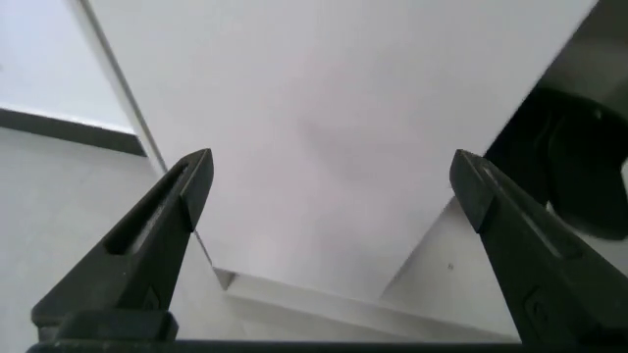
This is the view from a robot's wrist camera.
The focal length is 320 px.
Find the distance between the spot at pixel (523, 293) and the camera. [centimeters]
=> 8.3 centimeters
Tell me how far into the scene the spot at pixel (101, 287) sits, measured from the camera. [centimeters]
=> 6.5 centimeters
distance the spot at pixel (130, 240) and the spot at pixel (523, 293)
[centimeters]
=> 10.2 centimeters
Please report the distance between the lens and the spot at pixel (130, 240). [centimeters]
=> 8.0 centimeters
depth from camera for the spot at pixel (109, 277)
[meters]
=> 0.067 meters
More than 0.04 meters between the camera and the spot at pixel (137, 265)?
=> yes
